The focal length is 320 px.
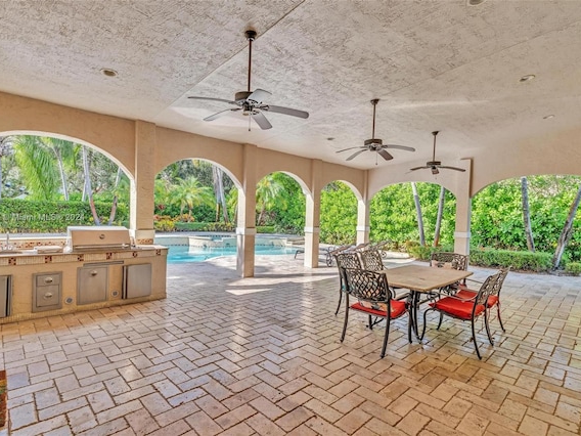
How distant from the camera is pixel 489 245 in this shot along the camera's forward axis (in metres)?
11.0

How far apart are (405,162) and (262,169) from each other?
4.35 metres

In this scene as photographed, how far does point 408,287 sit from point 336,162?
6372mm

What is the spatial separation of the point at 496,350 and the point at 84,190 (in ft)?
52.3

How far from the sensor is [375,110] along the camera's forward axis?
498cm

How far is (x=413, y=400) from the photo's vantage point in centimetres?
253

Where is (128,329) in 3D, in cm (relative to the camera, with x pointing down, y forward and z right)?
(134, 378, -196)

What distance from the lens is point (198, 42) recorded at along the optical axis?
3.01 meters

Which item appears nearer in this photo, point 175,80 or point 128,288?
point 175,80

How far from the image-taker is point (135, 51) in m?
3.17

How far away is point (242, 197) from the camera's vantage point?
7309 millimetres

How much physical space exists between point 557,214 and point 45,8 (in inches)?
494

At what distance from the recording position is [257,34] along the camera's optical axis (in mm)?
2867

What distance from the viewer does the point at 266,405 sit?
2367 mm

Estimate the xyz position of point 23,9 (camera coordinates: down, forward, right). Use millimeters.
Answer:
(-1673, 2492, -2153)

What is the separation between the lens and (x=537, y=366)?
3237mm

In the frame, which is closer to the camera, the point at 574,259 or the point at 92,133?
the point at 92,133

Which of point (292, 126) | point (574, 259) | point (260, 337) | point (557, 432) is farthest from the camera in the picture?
point (574, 259)

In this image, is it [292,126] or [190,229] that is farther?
[190,229]

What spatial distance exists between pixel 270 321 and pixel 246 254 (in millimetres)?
3139

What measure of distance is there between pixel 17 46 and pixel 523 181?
11.5 m

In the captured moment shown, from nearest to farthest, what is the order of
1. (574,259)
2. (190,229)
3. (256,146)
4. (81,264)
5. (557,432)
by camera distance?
(557,432), (81,264), (256,146), (574,259), (190,229)

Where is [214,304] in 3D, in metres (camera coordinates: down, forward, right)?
(1.34, 4.91, -1.19)
